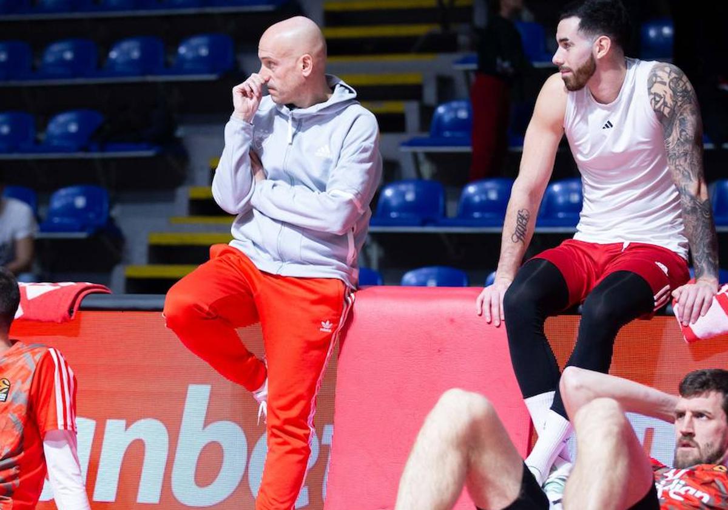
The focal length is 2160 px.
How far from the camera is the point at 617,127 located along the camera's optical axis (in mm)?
7367

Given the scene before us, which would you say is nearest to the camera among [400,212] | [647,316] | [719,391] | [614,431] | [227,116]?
[614,431]

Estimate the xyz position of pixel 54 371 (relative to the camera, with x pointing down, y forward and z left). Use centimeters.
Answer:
(38, 716, 102)

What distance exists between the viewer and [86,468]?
833 centimetres

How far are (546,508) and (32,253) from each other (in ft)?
31.7

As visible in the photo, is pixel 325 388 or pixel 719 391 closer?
pixel 719 391

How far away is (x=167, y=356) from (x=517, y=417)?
159 cm

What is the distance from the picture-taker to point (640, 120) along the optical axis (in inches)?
288

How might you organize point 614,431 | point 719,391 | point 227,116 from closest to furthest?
point 614,431
point 719,391
point 227,116

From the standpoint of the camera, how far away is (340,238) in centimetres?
759

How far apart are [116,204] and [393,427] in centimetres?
1008

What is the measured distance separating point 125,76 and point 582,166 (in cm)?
1031

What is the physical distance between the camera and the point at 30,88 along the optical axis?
18.6 metres

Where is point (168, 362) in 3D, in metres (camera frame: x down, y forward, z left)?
(0.41, 8.30, 0.75)

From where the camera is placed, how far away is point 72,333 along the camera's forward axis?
8484 millimetres

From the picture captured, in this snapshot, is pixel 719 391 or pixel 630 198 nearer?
pixel 719 391

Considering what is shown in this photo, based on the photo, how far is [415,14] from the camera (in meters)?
18.1

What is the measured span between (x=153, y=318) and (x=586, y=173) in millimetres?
1795

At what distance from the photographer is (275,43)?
305 inches

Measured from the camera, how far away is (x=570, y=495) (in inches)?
190

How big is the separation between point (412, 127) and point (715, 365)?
9473 millimetres

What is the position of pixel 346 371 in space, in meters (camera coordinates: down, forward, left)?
(0.42, 7.75, 0.06)

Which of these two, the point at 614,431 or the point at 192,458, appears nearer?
the point at 614,431
